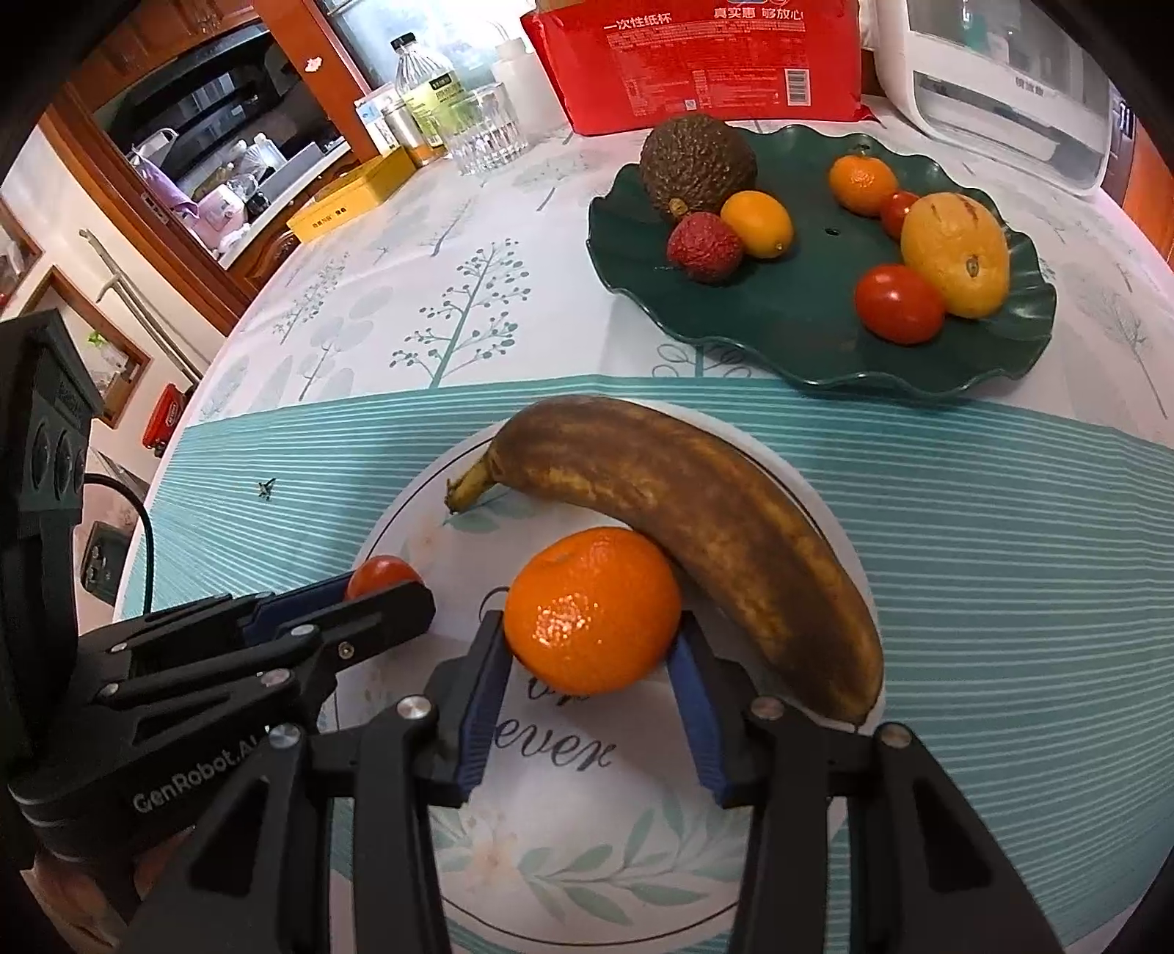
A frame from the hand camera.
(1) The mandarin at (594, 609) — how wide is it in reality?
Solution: 4.5 cm
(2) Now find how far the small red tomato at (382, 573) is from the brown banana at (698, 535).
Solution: 10.3 cm
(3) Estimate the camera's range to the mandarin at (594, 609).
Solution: 9.9 cm
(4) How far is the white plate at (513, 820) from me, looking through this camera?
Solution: 11.5 cm
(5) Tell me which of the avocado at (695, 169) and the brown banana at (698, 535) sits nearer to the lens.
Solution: the brown banana
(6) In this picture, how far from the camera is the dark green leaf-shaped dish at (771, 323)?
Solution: 15.5 cm
